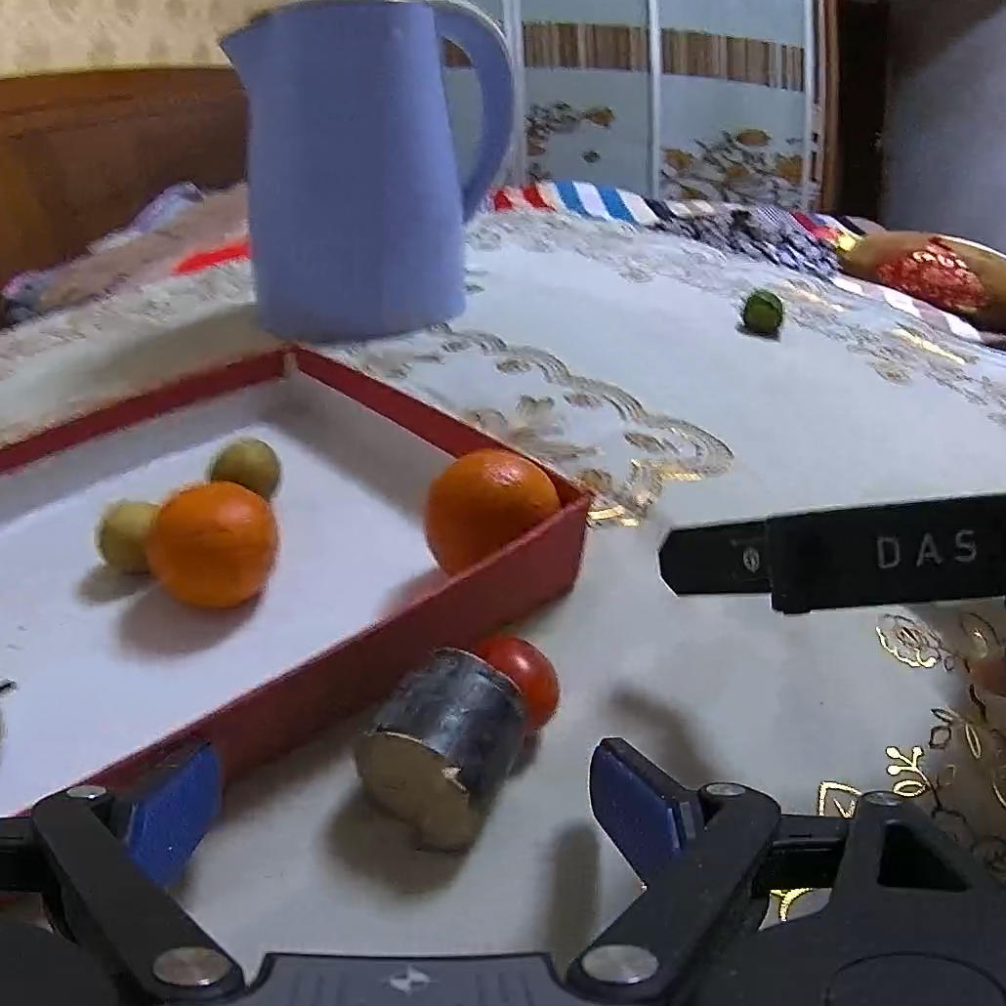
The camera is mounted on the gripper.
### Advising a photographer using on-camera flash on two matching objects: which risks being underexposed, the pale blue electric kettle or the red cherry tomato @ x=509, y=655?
The pale blue electric kettle

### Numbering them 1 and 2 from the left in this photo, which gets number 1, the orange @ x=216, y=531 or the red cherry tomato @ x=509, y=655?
The orange

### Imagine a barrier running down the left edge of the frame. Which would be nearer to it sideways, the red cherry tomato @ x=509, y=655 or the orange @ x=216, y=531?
The orange

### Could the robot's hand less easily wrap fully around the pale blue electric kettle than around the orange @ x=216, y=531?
Yes

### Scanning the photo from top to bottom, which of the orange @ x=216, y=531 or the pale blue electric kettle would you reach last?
The orange

